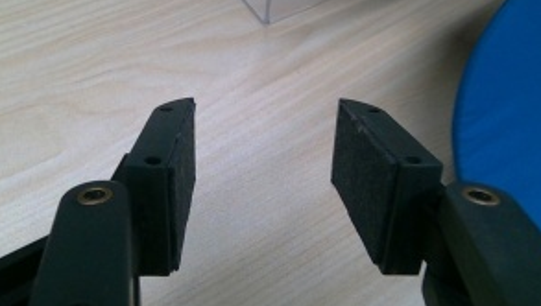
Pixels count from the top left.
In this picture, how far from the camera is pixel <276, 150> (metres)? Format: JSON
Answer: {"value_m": 0.164}
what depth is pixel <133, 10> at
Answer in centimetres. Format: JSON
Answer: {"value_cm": 19.3}
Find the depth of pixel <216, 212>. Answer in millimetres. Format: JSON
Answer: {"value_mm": 149}
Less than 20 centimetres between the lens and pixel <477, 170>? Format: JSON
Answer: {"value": true}
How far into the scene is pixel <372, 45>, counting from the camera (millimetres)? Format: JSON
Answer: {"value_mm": 196}
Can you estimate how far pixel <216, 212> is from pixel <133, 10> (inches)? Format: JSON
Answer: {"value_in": 4.5}
